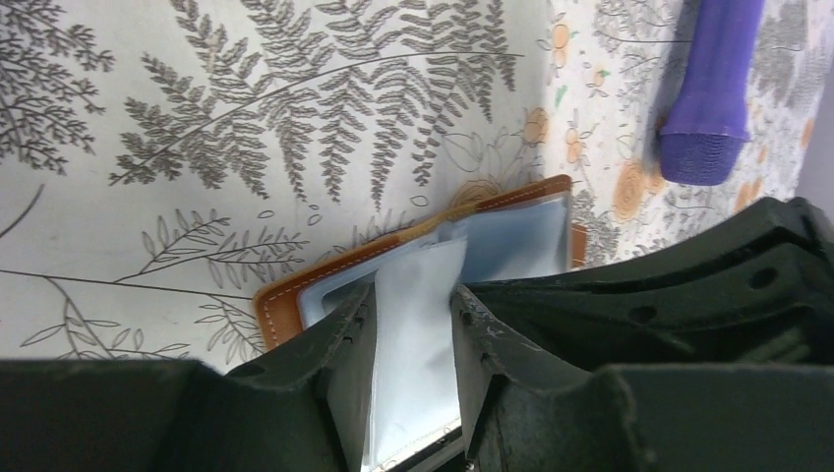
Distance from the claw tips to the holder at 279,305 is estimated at 1.8 inches.
